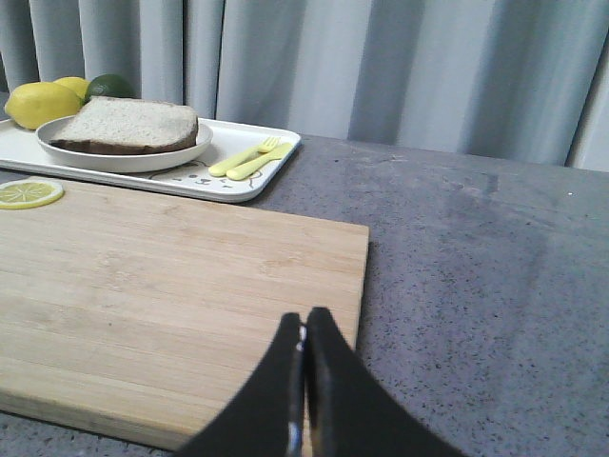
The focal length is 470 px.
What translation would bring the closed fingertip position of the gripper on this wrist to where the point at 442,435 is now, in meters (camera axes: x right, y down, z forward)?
(0.069, 0.079, 0.124)

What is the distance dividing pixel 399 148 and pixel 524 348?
44.7 cm

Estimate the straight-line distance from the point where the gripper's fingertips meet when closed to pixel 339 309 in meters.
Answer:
0.19

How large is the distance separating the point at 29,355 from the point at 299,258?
182 mm

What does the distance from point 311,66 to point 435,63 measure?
0.616 feet

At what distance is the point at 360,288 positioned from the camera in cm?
32.5

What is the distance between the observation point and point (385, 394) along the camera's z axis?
0.251 feet

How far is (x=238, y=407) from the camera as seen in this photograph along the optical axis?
74 mm

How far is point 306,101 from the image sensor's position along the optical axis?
76.8cm

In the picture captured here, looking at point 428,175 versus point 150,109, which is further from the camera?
point 428,175

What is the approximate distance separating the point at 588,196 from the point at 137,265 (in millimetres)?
538

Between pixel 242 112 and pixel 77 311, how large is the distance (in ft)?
1.81

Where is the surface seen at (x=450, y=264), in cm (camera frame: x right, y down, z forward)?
(12.7, 4.0, 40.1)

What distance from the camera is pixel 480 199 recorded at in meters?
0.55

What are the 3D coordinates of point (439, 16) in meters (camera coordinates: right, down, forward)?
(0.195, -0.285, 0.671)

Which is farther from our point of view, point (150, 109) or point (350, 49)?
point (350, 49)

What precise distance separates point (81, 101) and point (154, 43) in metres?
0.16

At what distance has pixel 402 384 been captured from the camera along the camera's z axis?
26.9cm

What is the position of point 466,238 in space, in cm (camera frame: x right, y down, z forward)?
(15.7, 2.0, 44.9)

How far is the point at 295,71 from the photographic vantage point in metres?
0.76

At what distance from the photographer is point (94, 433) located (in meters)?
0.23

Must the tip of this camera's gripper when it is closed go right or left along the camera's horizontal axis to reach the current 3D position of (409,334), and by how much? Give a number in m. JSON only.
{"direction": "right", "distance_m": 0.068}

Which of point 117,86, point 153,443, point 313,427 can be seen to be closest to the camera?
point 313,427

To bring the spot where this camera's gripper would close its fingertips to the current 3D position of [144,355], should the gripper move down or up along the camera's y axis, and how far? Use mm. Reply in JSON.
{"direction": "down", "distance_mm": 41}

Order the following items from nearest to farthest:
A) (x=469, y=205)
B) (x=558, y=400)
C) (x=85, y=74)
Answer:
(x=558, y=400)
(x=469, y=205)
(x=85, y=74)

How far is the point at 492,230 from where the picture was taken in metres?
0.47

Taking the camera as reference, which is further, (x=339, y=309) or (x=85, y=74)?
(x=85, y=74)
